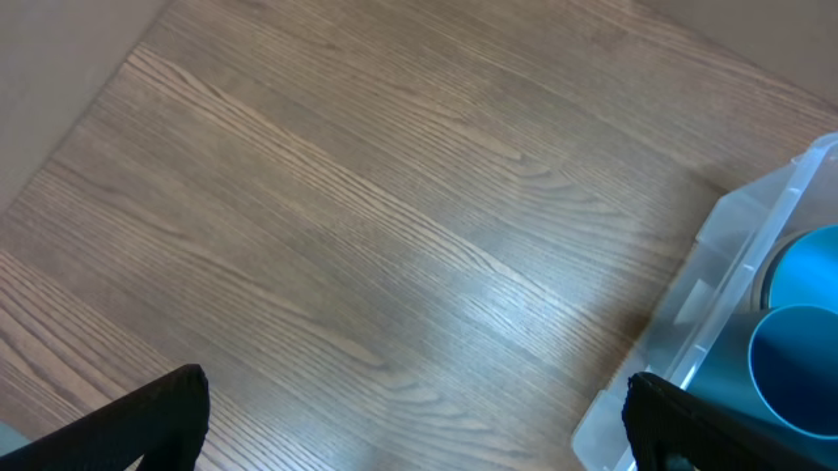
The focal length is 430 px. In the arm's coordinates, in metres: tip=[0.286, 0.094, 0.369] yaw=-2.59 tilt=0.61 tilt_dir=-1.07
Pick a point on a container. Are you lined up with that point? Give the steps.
Container: at (783, 204)
Going straight down, the gripper lands at: (406, 321)
Offset right in the image ~ 0.318 m
Offset up in the image ~ 0.104 m
Image right, in the arm's axes = (cos(yaw), sin(yaw)) = (cos(-2.59), sin(-2.59)) = (-0.852, -0.524)
Image up, in the arm's axes = (-sin(yaw), cos(yaw)) = (0.524, -0.852)
Move = offset right * image right + offset up * image up = 0.318 * (-0.852, -0.524) + 0.104 * (0.524, -0.852) = (-0.216, -0.255) m
Goal = tip + move = (0.286, 0.094) + (-0.216, -0.255) = (0.070, -0.161) m
Distance to move = sqrt((-0.216)**2 + (-0.255)**2) = 0.334 m
Lined up (within 0.02 m)? 0.334 >= 0.02, so no
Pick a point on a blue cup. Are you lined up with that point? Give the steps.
Blue cup: at (792, 370)
Going straight down, the gripper lands at: (406, 321)
Offset right in the image ~ 0.335 m
Offset up in the image ~ -0.036 m
Image right, in the arm's axes = (cos(yaw), sin(yaw)) = (cos(-2.59), sin(-2.59)) = (-0.852, -0.524)
Image up, in the arm's axes = (-sin(yaw), cos(yaw)) = (0.524, -0.852)
Move = offset right * image right + offset up * image up = 0.335 * (-0.852, -0.524) + (-0.036) * (0.524, -0.852) = (-0.304, -0.145) m
Goal = tip + move = (0.286, 0.094) + (-0.304, -0.145) = (-0.018, -0.051) m
Distance to move = sqrt((-0.304)**2 + (-0.145)**2) = 0.337 m
Lined up (within 0.02 m)? 0.337 >= 0.02, so no
